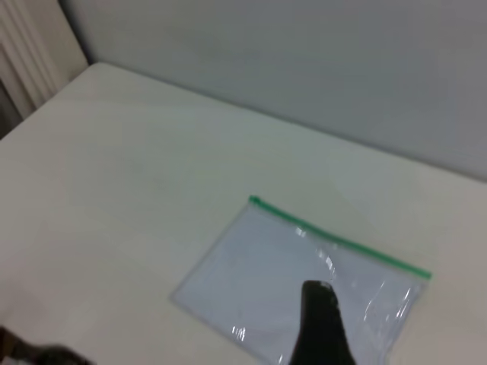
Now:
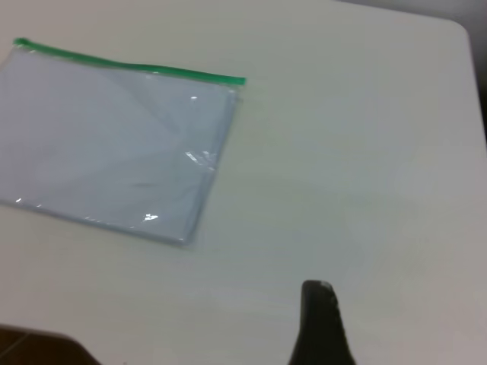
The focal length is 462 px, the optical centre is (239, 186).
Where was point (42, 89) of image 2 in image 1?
[262, 244]
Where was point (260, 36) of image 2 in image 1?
[456, 232]
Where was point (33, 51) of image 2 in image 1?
[261, 209]
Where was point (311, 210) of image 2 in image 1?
out of view
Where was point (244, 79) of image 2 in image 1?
[430, 274]
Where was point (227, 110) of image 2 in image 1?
[410, 301]
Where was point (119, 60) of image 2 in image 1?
[325, 230]
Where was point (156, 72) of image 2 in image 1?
[353, 248]
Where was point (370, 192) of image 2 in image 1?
out of view
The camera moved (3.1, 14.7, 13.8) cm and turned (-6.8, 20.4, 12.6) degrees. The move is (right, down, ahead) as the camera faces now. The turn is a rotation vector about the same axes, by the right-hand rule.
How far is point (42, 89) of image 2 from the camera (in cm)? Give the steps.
Match in image 1: (262, 244)
Lens distortion: small
With the camera's turn undone = (262, 244) rotated by (6.8, -20.4, -12.6) degrees = (101, 202)
Disparity in y = 202 - 89 = 113 px
Pixels from centre = 202 - 186 = 16 px
Depth = (focal length * move down - pixels from centre * move ahead) / disparity = (462 * 14.7 - 16 * 13.8) / 113 = (6791.4 - 220.8) / 113 = 6570.6 / 113 = 58.1 cm
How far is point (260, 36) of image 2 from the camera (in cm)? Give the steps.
Match in image 1: (456, 232)
Lens distortion: small
With the camera's turn undone = (456, 232) rotated by (6.8, -20.4, -12.6) degrees = (277, 148)
Disparity in y = 148 - 36 = 112 px
Pixels from centre = 148 - 186 = -38 px
Depth = (focal length * move down - pixels from centre * move ahead) / disparity = (462 * 14.7 - (-38) * 13.8) / 112 = (6791.4 - (-524.4)) / 112 = 7315.8 / 112 = 65.3 cm
